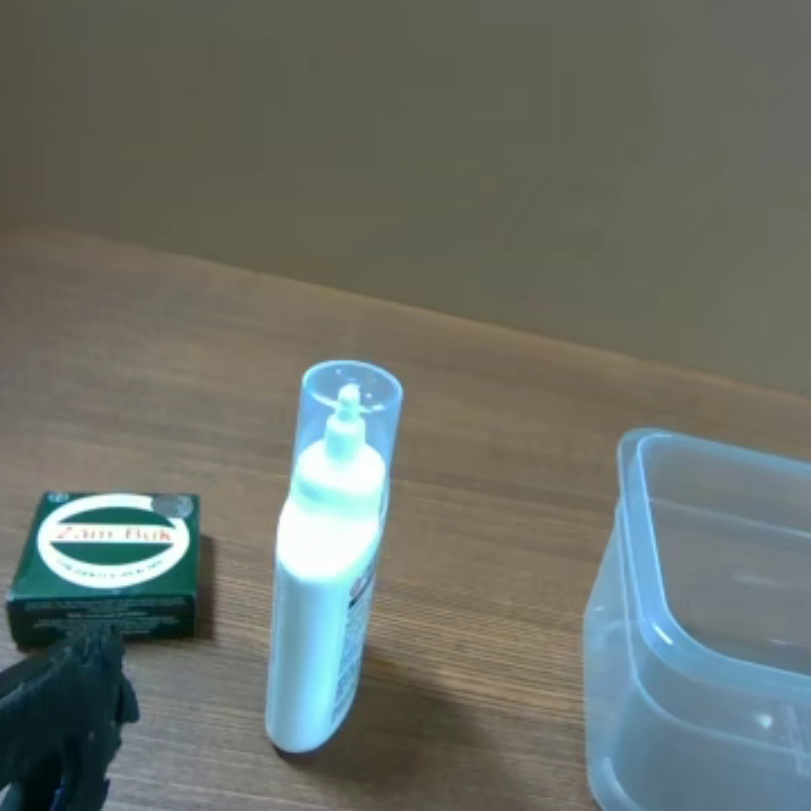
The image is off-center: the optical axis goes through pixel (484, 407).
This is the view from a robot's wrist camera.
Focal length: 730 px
What is the 3D position of the bottle relative to the camera, given as x, y, z in centimeters with axes x right, y down, z forward? [-4.1, 2.8, 21.1]
